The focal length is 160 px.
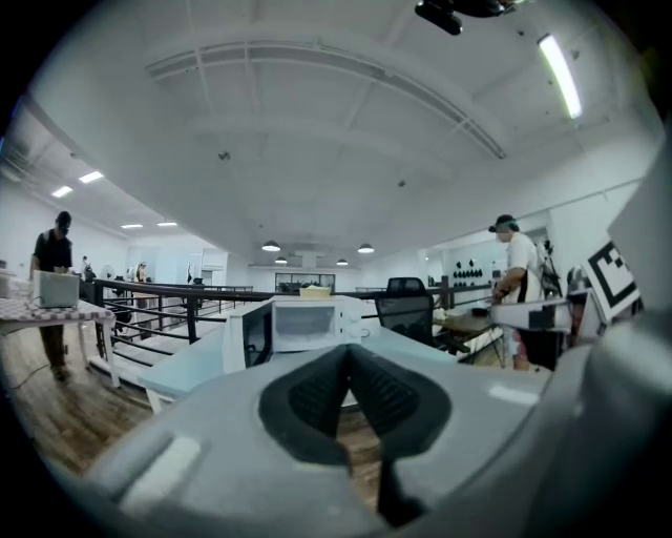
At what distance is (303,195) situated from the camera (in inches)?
168.54

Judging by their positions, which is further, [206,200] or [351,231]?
[351,231]

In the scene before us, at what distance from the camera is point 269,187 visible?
3.787m

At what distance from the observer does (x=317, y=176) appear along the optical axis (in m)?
3.598

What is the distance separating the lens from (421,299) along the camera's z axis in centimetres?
147.8

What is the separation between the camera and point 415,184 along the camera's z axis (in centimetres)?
380.8

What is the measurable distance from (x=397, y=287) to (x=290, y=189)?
12.821ft

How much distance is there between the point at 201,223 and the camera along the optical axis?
341.9cm

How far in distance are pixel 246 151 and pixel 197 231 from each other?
2.571m

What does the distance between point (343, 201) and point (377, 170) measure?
1.442m

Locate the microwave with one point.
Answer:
(300, 325)

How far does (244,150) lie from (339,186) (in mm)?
2468

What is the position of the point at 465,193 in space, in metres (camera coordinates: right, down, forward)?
(3.123, -1.842, 3.173)

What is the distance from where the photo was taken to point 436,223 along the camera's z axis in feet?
13.398

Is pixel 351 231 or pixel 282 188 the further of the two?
pixel 351 231

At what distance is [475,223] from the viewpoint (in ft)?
10.212

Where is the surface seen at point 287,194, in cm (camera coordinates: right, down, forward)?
(-153.7, -205.4, 415.3)
